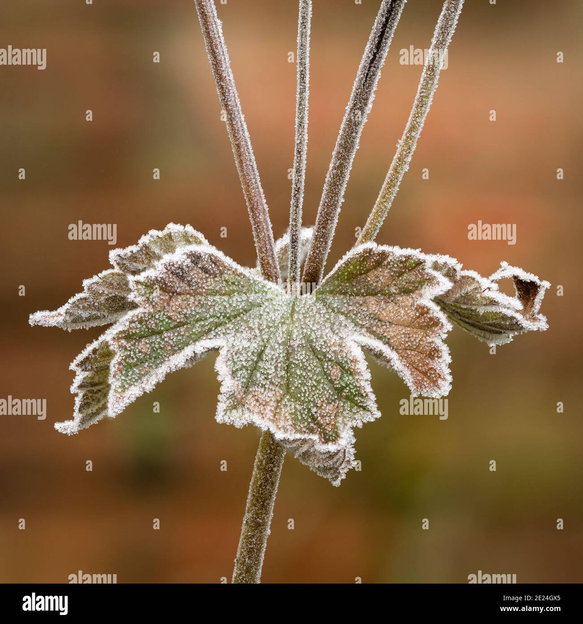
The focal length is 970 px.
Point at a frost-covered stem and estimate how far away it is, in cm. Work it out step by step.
Pixel: (258, 510)
Opposite edges: (245, 582), (272, 433)
Size in the image = √((272 − 245)² + (582 − 433)²) = 151 px
True size ≈ 2.2 cm
Distance = focal length × true size ÷ size in the image = 970 × 2.2 ÷ 151 = 14.1 cm
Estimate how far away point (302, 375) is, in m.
0.12
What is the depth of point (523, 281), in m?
0.13
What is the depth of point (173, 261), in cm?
12.5
